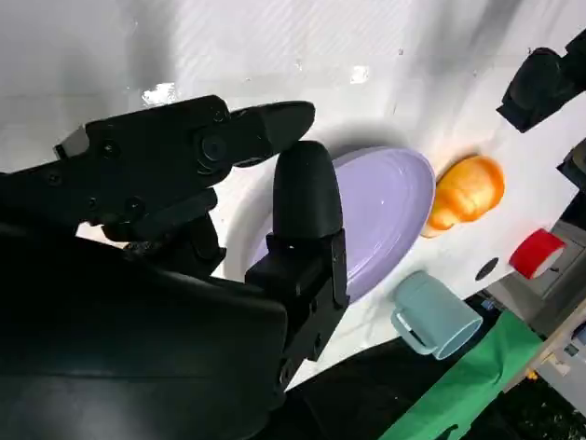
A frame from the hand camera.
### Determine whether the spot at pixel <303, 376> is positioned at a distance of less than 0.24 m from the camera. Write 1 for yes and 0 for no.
0

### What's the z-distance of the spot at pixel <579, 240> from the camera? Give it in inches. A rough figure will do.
75 in, roughly.

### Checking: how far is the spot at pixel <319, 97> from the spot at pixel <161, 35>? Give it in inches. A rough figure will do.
It comes to 4 in.

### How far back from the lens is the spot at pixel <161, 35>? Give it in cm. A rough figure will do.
Depth: 16 cm.

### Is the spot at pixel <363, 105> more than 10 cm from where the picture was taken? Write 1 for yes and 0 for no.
1

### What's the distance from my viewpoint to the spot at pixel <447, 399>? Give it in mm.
About 881 mm from the camera.

